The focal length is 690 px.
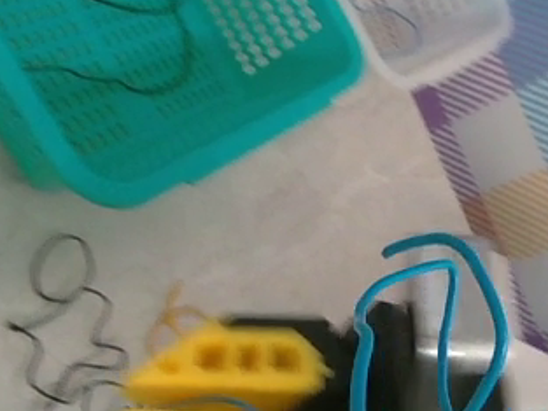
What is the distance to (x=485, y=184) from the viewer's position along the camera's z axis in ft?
2.48

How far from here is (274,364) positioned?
232 millimetres

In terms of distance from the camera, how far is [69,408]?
1.340ft

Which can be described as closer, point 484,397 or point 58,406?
point 484,397

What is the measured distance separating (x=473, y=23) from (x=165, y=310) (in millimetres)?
435

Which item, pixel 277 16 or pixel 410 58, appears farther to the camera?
pixel 410 58

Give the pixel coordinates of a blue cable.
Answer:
(365,369)

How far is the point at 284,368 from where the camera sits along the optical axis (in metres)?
0.23

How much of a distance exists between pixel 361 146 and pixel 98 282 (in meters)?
0.29

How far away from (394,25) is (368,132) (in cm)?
14.5

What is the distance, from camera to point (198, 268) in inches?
19.30

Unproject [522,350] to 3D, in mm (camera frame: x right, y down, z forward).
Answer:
(63, 37, 167)

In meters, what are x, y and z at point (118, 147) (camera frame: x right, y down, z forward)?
(-0.103, -0.039, 0.477)

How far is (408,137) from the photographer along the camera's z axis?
0.69 meters

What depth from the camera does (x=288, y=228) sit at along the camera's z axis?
0.55m

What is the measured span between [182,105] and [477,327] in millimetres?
385

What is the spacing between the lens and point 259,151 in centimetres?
55.9

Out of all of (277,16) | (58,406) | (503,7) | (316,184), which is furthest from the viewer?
(503,7)
